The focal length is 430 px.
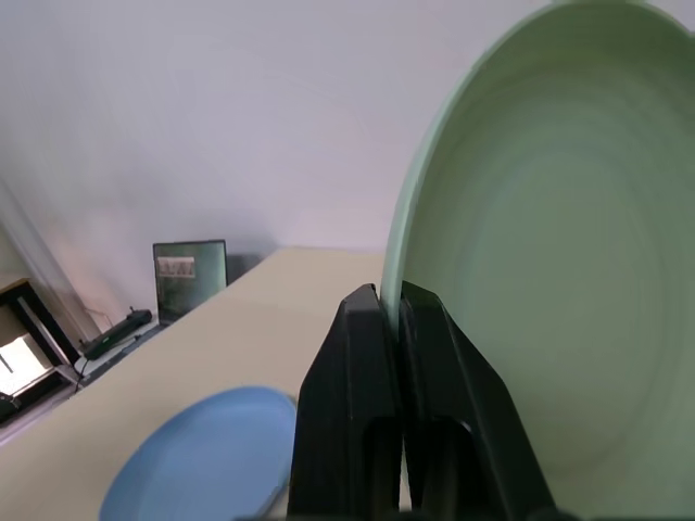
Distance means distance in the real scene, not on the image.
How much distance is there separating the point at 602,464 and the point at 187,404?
469 millimetres

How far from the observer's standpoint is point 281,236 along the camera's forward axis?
86.6 centimetres

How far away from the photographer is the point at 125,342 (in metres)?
1.06

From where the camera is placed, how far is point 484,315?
12.4cm

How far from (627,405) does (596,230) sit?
2.52 inches

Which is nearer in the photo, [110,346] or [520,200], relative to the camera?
[520,200]

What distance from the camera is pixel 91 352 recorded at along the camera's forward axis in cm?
102.7

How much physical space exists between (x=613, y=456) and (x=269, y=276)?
0.67 metres

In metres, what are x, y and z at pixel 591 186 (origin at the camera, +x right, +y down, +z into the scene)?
(0.083, -0.025, 0.143)

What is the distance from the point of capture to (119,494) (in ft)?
1.28

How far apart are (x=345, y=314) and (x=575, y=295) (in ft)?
0.33

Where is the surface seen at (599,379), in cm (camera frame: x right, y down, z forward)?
(8.9, 4.1, 14.7)

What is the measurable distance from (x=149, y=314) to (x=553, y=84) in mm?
1170

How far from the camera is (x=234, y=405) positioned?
462mm

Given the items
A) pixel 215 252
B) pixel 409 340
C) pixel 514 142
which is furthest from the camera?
pixel 215 252

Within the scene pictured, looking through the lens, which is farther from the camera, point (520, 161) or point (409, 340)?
point (520, 161)

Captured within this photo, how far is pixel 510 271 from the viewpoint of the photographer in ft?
0.42

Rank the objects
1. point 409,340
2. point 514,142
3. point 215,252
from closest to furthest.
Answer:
point 409,340, point 514,142, point 215,252

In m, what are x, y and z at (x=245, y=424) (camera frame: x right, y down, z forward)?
(-0.099, 0.167, 0.437)

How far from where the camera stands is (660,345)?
0.16 metres

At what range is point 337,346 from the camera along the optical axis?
0.07 meters

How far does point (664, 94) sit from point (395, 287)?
0.440 feet
